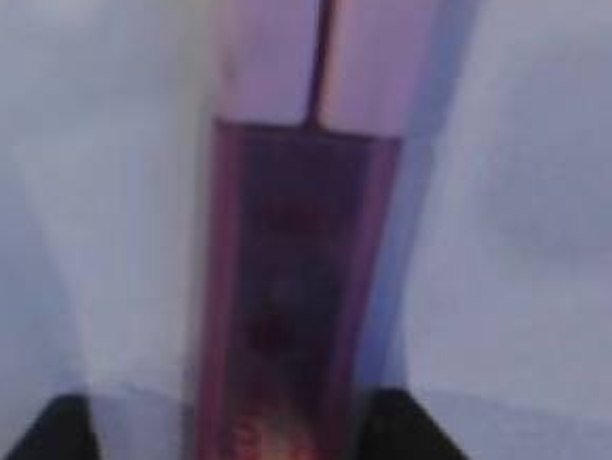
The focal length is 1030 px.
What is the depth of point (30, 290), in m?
0.115
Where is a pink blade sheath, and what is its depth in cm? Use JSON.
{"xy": [300, 193], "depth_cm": 10.2}
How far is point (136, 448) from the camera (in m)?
0.122
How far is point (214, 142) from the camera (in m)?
0.104
